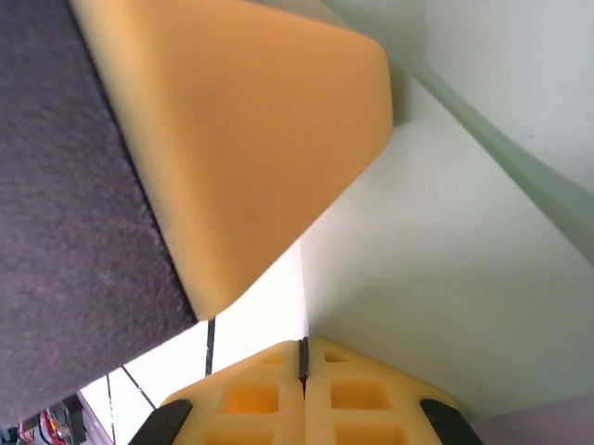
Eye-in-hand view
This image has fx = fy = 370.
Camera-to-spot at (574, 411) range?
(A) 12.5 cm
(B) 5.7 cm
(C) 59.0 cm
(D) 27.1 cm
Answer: B
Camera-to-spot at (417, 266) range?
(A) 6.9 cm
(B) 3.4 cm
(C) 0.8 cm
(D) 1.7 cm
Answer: A
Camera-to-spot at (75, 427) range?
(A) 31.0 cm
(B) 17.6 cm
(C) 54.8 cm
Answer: A
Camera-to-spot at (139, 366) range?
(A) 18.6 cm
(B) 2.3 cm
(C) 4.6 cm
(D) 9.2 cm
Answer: A
